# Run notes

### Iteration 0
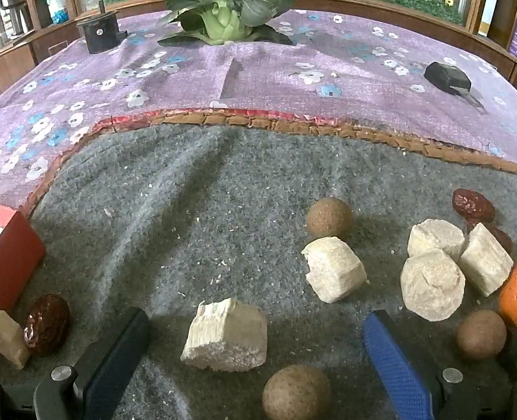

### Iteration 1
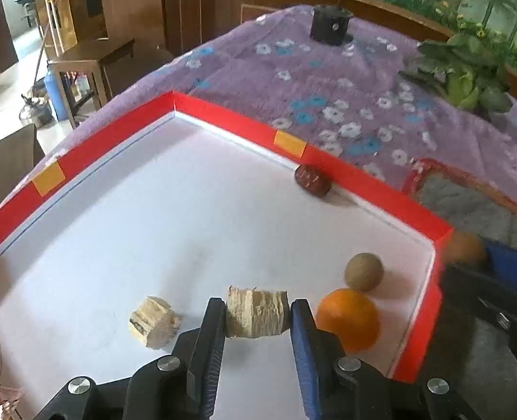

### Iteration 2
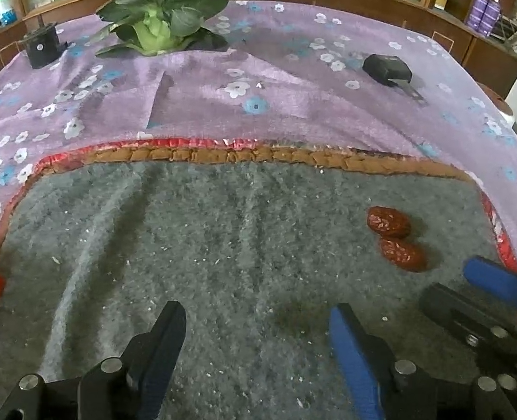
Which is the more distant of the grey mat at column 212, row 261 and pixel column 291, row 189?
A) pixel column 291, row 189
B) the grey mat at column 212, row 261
A
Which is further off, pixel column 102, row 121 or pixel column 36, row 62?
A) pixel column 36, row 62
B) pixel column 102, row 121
A
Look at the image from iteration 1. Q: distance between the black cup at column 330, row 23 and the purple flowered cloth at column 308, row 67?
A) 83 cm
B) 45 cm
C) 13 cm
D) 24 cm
C
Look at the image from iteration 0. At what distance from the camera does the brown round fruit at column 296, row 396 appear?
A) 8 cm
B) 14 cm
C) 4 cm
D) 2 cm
A
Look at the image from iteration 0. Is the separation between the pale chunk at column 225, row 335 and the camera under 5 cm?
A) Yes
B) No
B
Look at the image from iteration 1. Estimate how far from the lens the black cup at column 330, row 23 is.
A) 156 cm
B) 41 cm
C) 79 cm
B
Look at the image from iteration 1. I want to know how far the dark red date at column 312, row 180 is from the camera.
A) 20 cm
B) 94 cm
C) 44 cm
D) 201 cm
A
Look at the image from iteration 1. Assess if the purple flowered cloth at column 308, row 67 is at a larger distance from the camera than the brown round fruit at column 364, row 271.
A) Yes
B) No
A
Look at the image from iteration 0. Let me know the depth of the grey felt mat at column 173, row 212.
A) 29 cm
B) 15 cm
B
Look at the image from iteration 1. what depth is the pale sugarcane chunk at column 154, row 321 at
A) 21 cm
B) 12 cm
B
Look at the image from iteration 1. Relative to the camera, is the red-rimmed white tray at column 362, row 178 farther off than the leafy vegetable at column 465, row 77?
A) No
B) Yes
A
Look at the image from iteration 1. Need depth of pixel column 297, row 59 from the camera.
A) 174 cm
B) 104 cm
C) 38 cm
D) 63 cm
C
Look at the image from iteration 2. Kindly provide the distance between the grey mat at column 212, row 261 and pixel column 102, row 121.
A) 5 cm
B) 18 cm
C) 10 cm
B
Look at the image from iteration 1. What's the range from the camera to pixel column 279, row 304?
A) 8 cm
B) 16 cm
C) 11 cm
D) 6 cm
C
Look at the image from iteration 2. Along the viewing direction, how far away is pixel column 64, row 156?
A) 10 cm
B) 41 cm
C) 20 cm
C
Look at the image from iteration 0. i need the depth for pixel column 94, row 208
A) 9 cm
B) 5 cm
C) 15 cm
C
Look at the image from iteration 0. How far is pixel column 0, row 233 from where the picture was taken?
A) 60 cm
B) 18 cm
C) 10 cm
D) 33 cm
C
